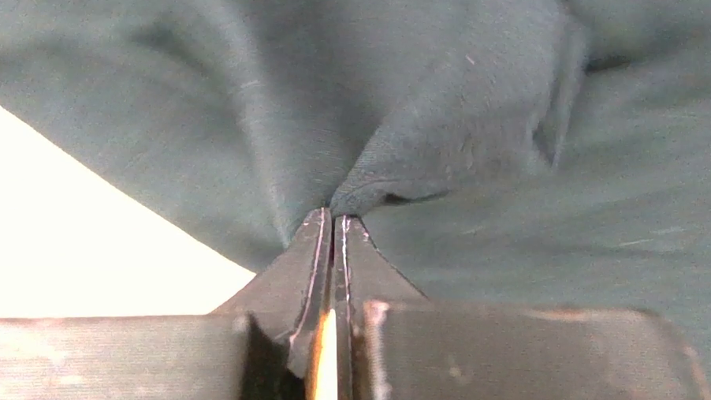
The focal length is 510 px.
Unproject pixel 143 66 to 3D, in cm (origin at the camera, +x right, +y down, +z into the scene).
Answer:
(-8.3, -5.2, 19.3)

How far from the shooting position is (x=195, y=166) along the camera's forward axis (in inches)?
7.80

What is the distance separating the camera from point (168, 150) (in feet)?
0.651

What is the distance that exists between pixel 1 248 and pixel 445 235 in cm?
21.0

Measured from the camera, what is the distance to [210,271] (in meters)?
0.215

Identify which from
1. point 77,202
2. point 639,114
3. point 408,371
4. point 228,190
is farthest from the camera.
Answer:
point 77,202

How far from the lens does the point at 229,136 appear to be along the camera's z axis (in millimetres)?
192

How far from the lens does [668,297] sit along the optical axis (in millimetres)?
176

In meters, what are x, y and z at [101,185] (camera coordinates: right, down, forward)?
(-0.110, -0.006, 0.214)

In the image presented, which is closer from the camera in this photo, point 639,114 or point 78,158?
point 639,114

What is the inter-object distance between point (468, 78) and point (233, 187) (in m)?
0.097

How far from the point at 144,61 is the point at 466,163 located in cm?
12.9

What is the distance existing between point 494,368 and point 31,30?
227 millimetres

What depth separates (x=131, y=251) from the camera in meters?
0.221

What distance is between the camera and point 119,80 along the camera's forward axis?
19.6cm

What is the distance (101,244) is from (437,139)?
0.514 feet

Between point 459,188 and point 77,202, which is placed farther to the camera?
point 77,202

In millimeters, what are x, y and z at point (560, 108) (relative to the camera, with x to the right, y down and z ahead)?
(65, -29, 163)

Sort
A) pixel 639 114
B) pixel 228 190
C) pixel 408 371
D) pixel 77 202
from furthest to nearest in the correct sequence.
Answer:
1. pixel 77 202
2. pixel 228 190
3. pixel 639 114
4. pixel 408 371

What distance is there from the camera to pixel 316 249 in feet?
0.367

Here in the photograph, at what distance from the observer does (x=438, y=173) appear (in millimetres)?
170

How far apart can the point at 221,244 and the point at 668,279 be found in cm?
16.2

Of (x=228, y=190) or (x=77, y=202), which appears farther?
(x=77, y=202)
